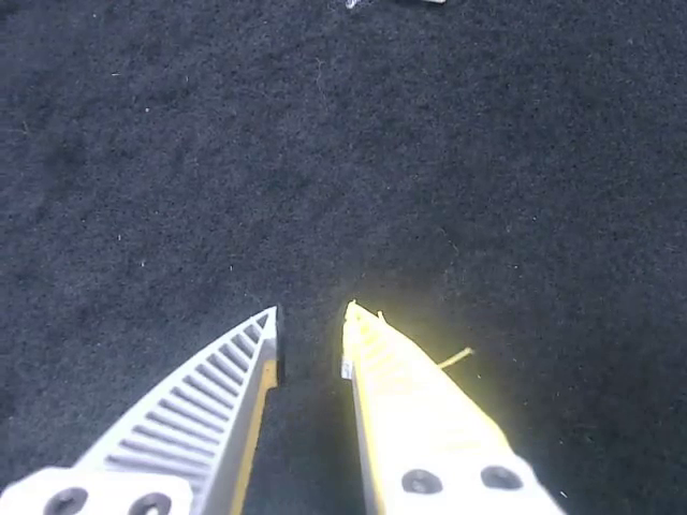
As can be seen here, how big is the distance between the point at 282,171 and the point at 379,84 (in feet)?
0.185

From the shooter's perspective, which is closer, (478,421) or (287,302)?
(478,421)

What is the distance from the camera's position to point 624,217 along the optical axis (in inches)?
7.79

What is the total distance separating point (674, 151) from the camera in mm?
209

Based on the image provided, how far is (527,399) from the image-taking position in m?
0.175

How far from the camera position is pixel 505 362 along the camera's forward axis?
17.7 cm

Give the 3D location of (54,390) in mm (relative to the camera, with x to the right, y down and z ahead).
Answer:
(-93, 44, 157)

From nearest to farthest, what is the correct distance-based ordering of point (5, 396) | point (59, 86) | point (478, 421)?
1. point (478, 421)
2. point (5, 396)
3. point (59, 86)

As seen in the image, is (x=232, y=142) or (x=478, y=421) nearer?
(x=478, y=421)

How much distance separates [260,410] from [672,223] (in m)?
0.184

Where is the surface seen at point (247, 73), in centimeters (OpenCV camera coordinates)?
(-3.8, -7.3, 19.5)

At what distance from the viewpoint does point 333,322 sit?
0.570 feet

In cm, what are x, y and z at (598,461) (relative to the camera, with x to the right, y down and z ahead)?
(9.0, 7.3, 17.2)

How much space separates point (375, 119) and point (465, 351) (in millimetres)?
98

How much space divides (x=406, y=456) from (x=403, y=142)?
0.139 metres

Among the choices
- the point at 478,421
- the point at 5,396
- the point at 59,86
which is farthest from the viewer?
the point at 59,86

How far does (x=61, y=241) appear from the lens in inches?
6.68

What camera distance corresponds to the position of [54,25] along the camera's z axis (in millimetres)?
191

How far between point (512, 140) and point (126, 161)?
0.153 meters

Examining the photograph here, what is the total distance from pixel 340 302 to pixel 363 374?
2.74 inches

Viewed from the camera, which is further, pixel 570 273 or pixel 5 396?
pixel 570 273

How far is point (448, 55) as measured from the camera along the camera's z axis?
20.9 cm

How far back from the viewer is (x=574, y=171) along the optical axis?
0.659ft
